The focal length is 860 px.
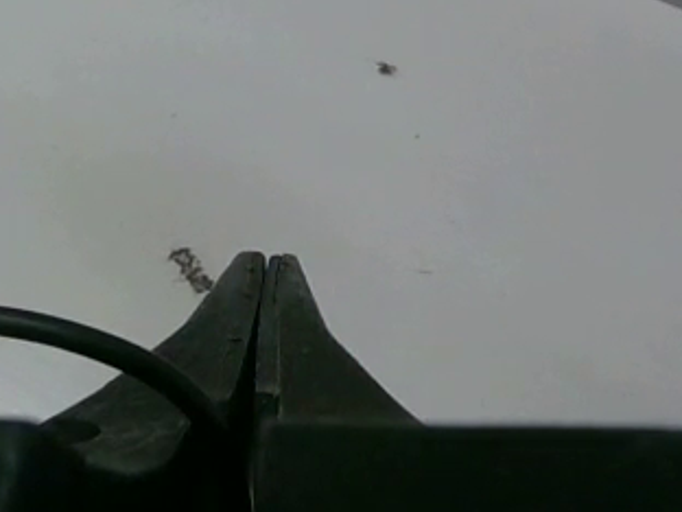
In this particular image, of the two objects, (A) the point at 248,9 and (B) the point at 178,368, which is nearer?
(B) the point at 178,368

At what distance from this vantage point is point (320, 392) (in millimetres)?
88

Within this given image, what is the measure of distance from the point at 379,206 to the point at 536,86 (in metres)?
0.13

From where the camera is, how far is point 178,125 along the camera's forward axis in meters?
0.46

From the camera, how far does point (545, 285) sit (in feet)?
1.43

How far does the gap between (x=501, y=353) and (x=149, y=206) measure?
0.19m

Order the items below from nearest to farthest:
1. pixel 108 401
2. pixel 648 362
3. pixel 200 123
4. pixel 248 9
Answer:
pixel 108 401
pixel 648 362
pixel 200 123
pixel 248 9

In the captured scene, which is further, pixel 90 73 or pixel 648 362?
pixel 90 73

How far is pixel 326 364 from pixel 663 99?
1.506 feet

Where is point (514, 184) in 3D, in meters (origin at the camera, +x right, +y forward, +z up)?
(0.093, 0.463, 0.039)

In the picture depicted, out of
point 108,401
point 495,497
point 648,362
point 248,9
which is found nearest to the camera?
point 495,497

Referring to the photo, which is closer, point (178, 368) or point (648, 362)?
point (178, 368)

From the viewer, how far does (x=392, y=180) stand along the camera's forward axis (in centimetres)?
45.6

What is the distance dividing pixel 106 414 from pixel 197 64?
42.4 centimetres

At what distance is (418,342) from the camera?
1.363ft

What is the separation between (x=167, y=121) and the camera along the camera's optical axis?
0.46 metres

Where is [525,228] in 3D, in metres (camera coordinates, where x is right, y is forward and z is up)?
(0.095, 0.451, 0.015)

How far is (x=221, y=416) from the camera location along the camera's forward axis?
80 mm

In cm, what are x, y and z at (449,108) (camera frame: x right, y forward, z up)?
(6.1, 48.3, 8.4)

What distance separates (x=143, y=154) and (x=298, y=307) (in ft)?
1.15

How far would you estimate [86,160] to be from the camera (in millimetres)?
444

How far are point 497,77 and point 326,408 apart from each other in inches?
17.32

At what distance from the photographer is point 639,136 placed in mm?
486
